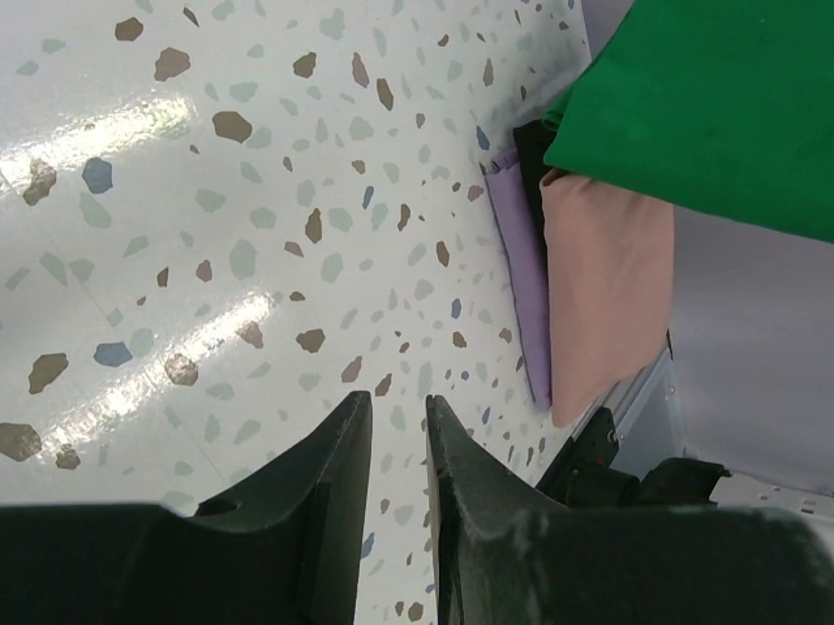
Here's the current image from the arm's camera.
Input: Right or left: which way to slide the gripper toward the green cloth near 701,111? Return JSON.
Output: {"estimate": "right"}
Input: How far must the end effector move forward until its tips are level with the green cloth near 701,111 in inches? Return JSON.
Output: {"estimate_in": 9.0}
